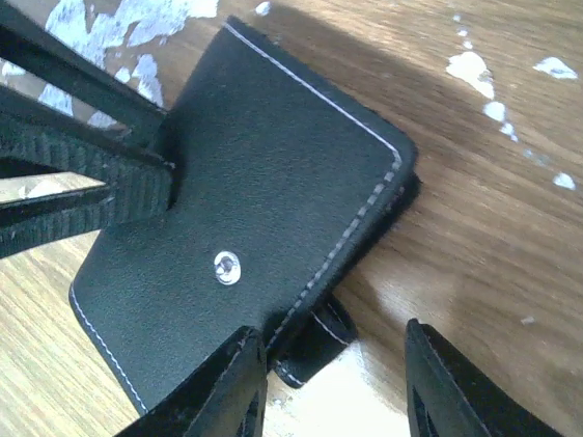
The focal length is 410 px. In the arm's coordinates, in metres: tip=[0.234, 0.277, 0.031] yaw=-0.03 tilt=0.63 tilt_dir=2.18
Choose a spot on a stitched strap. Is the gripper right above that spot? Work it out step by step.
Stitched strap: at (328, 331)
Going straight down, the gripper lands at: (357, 331)
Offset right in the image ~ -0.005 m
Offset up in the image ~ 0.002 m
Image right, in the arm's axes = (cos(yaw), sin(yaw)) = (cos(-0.03), sin(-0.03)) = (1.000, -0.030)
Image up, in the arm's axes = (-sin(yaw), cos(yaw)) = (0.030, 1.000)
Move = offset right * image right + offset up * image up = -0.005 * (1.000, -0.030) + 0.002 * (0.030, 1.000) = (-0.005, 0.002) m
Target = tip + move = (0.234, 0.277) + (-0.005, 0.002) = (0.229, 0.279) m
Distance to move = sqrt((-0.005)**2 + 0.002**2) = 0.005 m
Lined up (within 0.02 m)? 0.005 < 0.02, so yes
